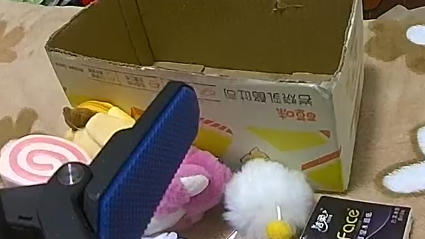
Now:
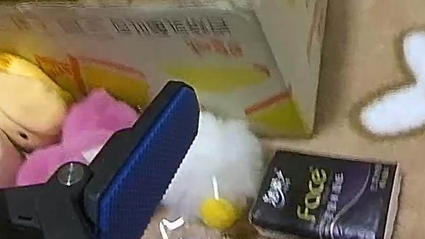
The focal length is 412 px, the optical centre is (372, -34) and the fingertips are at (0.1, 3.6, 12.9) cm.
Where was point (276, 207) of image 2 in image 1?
[321, 232]
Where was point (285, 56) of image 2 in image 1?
[340, 128]
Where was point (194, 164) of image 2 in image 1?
[263, 197]
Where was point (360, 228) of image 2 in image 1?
out of view
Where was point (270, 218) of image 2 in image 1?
out of view
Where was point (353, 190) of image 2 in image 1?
[378, 222]
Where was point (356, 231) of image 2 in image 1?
out of view
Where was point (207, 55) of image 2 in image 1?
[289, 120]
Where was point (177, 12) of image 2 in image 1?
[278, 87]
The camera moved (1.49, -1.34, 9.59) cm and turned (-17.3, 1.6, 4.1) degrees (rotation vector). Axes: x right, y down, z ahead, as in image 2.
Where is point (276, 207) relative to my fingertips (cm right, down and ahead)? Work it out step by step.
Same point in image 1: (321, 232)
Lens distortion: too large to triangulate
Depth ≈ 16.3 cm
Right of the camera ≈ -4.5 cm
Down from the camera ≈ 11.1 cm
From the fingertips = (right, down, depth) − fingertips = (-4.5, 11.1, 16.3) − (0.1, 3.6, 12.9) = (-4.6, 7.5, 3.4) cm
Between the fingers? no
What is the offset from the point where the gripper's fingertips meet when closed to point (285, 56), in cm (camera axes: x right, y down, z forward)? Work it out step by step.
Same point in image 1: (340, 128)
Lens distortion: too large to triangulate
Depth ≈ 17.4 cm
Right of the camera ≈ -3.8 cm
Down from the camera ≈ 3.9 cm
From the fingertips = (right, down, depth) − fingertips = (-3.8, 3.9, 17.4) − (0.1, 3.6, 12.9) = (-3.9, 0.3, 4.5) cm
Between the fingers? no
